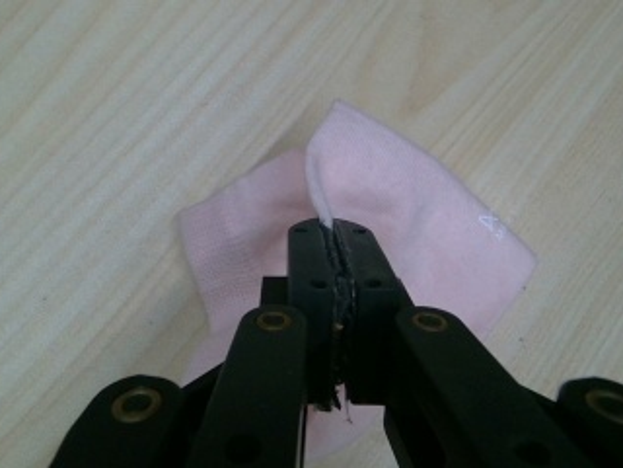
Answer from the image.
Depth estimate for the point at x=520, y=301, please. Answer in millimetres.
That's 149 millimetres.
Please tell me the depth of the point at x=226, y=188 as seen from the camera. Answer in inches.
Its depth is about 5.6 inches.
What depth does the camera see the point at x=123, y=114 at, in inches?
About 5.6 inches from the camera.
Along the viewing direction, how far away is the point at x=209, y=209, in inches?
It's about 5.6 inches away.
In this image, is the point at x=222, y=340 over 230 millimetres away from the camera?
no
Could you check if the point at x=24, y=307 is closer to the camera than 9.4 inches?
yes
